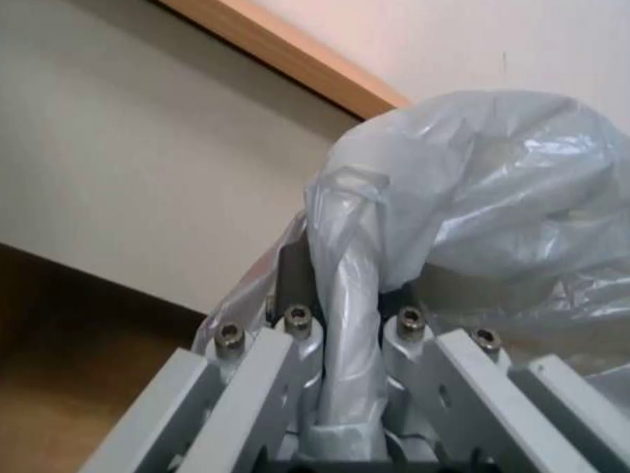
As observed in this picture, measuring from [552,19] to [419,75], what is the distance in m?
0.209

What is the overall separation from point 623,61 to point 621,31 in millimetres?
36

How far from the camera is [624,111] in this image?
21.93 inches

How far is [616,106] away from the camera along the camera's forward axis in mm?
553

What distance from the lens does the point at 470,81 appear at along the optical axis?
20.35 inches

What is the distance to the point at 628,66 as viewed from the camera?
53.7cm

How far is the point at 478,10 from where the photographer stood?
19.30 inches

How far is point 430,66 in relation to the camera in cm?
50.4

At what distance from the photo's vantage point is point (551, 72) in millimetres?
526

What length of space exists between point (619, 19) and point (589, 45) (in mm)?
49

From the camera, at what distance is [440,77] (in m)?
0.510

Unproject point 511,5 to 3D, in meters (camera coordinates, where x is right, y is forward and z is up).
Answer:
(0.285, 0.493, 0.253)

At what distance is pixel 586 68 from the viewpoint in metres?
0.530

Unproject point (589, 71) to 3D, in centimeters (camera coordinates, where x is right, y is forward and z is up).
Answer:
(43.0, 53.2, 19.4)

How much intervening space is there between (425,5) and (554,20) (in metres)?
0.201

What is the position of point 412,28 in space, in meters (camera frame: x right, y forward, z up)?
(0.140, 0.487, 0.225)

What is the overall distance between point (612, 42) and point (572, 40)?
6.6 cm
